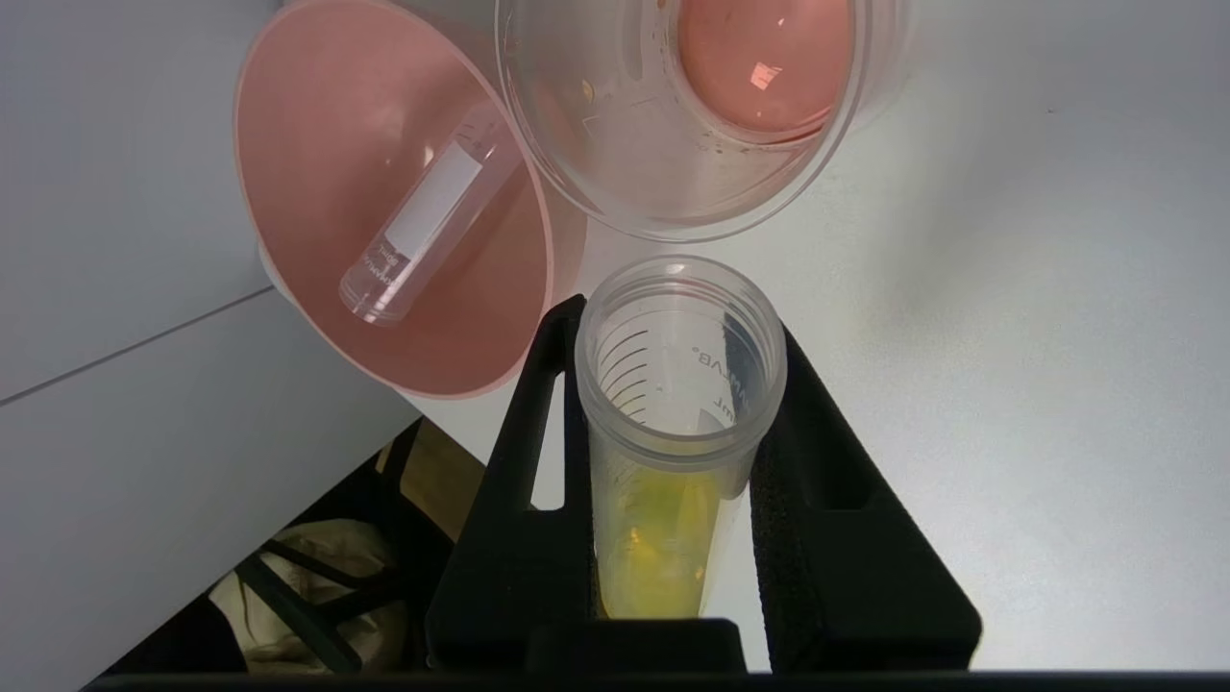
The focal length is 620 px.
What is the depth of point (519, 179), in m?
0.274
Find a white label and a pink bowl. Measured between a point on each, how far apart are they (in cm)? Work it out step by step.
White label: at (411, 232), depth ≈ 24.9 cm
Pink bowl: at (360, 87), depth ≈ 25.2 cm
Gap in the image plane ≈ 6.4 cm
Depth gap = 25.2 − 24.9 = 0.3 cm
Total distance = √(gap in the image plane² + depth gap²) = √(6.4² + 0.3²) = 6.4 cm
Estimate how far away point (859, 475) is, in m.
0.081
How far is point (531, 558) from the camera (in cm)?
7.2
